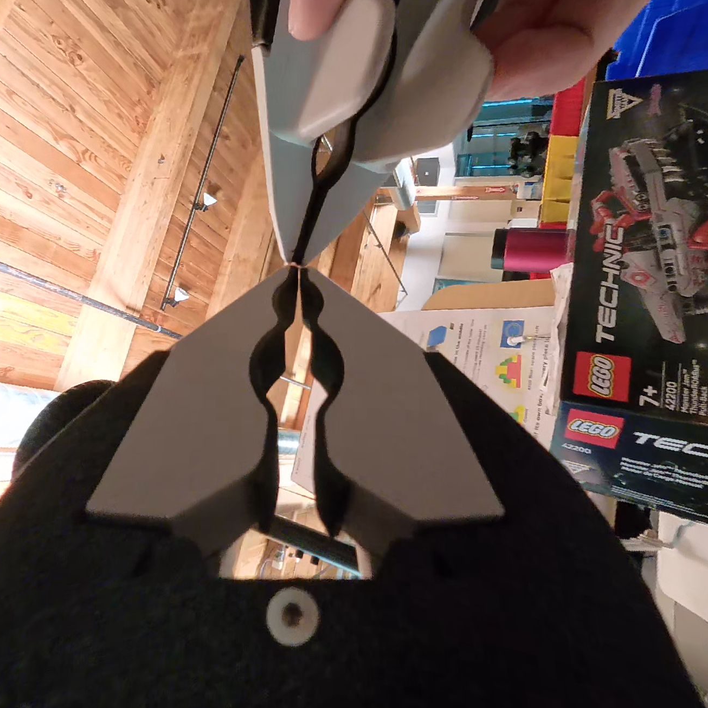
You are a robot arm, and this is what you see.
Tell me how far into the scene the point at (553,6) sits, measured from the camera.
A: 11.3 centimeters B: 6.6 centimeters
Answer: A
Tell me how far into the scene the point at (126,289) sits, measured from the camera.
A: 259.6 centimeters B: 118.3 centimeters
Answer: A
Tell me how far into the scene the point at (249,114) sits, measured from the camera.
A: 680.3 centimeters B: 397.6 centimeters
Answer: B
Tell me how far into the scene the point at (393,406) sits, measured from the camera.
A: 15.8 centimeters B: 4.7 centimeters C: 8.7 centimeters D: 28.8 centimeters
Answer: C
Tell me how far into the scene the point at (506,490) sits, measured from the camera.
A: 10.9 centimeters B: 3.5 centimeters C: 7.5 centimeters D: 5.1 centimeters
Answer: C
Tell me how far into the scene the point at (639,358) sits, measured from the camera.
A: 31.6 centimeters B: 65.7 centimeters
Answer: A
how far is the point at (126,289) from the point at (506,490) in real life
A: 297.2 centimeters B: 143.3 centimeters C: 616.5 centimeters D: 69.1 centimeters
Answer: A
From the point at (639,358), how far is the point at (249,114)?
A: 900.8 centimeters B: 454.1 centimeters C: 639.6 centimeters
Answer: B
